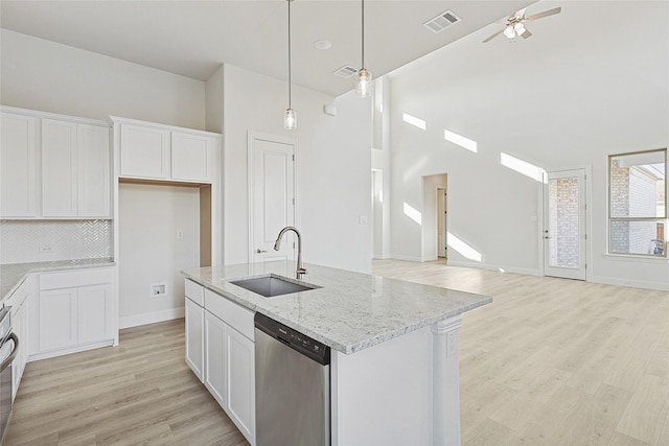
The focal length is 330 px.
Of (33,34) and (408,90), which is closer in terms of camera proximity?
(33,34)

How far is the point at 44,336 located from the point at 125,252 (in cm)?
117

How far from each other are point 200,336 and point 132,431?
25.7 inches

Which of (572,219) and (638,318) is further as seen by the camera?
(572,219)

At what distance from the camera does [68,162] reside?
332 cm

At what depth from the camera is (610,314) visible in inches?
169

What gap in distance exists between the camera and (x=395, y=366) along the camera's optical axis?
1.40 metres

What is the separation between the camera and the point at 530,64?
7.10 meters

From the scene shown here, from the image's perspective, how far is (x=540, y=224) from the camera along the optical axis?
7.02 meters

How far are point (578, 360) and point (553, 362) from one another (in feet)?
0.83

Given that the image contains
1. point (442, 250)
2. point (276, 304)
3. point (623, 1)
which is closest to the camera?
point (276, 304)

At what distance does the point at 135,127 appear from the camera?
11.6ft

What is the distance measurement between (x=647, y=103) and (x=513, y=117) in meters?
2.22

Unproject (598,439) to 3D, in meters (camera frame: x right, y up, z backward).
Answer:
(1.55, -1.27, -1.93)

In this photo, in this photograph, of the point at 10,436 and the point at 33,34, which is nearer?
the point at 10,436

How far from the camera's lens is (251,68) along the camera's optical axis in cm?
423

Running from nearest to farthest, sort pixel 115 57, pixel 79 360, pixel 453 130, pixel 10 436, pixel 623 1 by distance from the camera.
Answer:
1. pixel 10 436
2. pixel 79 360
3. pixel 115 57
4. pixel 623 1
5. pixel 453 130

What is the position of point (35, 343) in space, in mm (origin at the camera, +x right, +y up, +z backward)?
(-2714, -1090, -2986)

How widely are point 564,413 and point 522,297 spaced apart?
339cm

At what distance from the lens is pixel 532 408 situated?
2.24 meters

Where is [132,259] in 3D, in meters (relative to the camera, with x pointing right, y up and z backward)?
(-2.46, -0.44, -4.00)

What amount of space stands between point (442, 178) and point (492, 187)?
2.40 m

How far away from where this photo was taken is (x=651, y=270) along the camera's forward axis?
5680mm
